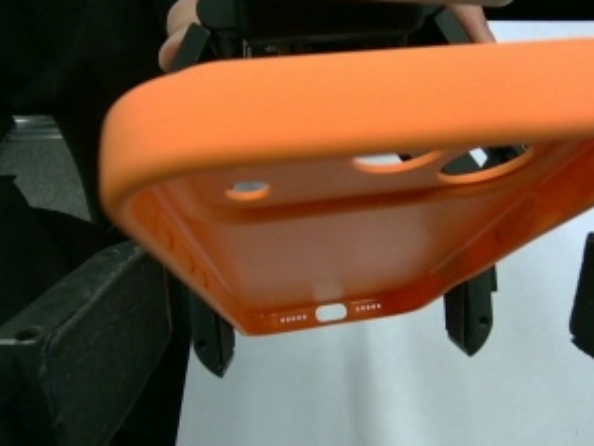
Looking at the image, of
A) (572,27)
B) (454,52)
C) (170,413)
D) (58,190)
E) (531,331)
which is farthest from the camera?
(58,190)

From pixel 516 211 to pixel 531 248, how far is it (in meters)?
0.241

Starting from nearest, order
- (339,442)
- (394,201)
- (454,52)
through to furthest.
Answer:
(454,52)
(394,201)
(339,442)

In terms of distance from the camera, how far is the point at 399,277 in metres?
0.130

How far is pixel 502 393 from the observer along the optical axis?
0.741 feet

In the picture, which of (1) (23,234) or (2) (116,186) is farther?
(1) (23,234)

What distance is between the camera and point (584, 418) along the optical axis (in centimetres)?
21.5

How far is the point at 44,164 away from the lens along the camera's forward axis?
4.777 feet

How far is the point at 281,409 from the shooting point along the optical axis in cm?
22.6

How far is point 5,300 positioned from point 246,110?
29.1 cm

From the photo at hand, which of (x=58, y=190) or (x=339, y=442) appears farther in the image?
(x=58, y=190)

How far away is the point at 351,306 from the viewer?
160 mm

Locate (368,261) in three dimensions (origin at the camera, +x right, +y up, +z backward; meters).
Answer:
(0.017, -0.009, -0.108)

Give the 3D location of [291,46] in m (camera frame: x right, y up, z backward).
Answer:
(-0.001, 0.047, -0.120)

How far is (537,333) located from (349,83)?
0.857ft

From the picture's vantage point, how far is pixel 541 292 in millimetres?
267

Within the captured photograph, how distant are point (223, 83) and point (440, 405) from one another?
0.748 feet

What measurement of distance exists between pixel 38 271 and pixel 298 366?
0.179 meters

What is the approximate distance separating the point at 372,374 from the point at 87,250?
0.783ft

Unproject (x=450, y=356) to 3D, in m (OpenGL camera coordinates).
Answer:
(0.085, -0.074, -0.242)

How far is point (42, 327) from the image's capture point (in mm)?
71

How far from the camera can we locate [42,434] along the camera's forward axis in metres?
0.070

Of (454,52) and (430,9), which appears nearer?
(454,52)
